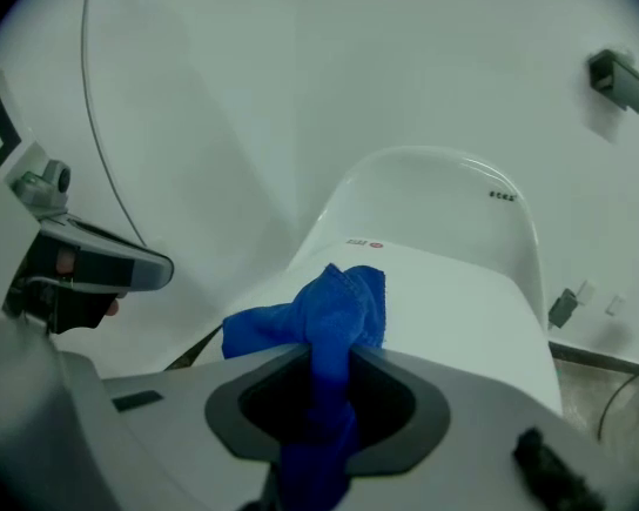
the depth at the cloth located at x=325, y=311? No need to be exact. ~105 mm
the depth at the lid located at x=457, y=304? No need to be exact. ~171 mm
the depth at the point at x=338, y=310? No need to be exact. ~105 mm
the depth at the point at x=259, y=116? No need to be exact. ~514 mm
